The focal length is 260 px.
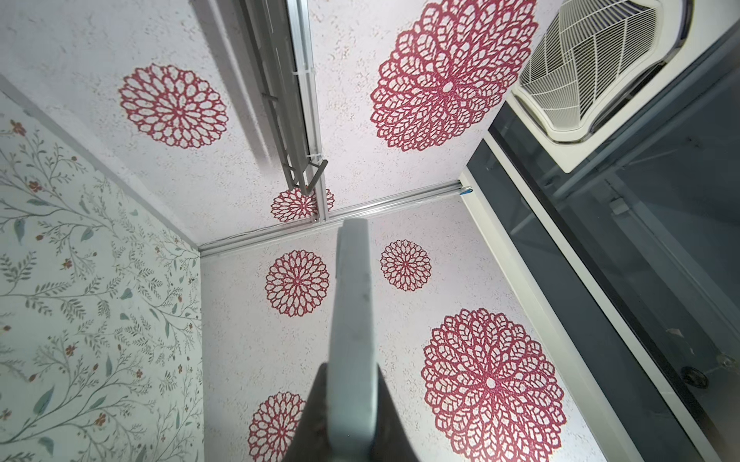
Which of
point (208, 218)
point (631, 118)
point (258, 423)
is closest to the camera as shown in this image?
point (258, 423)

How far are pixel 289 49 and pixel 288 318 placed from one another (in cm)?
65.2

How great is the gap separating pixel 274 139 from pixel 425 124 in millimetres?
410

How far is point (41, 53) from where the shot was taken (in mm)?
365

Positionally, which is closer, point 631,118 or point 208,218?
point 208,218

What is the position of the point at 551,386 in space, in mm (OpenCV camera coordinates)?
(560, 405, 712)

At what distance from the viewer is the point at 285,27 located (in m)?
0.391

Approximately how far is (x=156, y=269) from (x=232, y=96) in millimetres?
393

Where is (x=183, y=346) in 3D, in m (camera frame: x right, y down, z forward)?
(-0.387, 0.260, 0.613)

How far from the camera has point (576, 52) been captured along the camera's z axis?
145.4 centimetres

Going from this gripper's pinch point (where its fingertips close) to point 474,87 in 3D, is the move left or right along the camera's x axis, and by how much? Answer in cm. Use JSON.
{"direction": "right", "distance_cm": 30.4}

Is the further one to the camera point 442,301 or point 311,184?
point 442,301

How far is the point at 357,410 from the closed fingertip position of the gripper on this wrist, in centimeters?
3.8

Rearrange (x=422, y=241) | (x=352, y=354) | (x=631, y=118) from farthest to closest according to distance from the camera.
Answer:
1. (x=631, y=118)
2. (x=422, y=241)
3. (x=352, y=354)

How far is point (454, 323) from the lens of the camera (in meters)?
0.782

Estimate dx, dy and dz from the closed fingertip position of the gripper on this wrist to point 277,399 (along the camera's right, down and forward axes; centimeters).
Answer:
(-18.9, 38.0, 60.9)

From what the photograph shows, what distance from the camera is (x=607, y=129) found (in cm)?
143.1

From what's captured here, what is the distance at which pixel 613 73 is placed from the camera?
132.9 cm

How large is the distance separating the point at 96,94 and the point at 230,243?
0.513m

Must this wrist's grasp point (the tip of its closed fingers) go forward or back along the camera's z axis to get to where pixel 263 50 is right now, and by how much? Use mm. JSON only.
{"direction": "forward", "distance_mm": 263}

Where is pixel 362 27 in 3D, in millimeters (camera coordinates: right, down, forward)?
(26, -328, 452)

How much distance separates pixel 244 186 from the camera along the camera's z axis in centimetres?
70.6

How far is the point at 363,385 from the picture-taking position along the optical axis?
0.203 ft

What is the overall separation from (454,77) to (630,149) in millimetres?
1683

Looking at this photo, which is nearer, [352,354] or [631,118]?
[352,354]

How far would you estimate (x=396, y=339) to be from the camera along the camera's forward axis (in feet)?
2.505

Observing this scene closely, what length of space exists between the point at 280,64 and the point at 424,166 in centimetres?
55.7
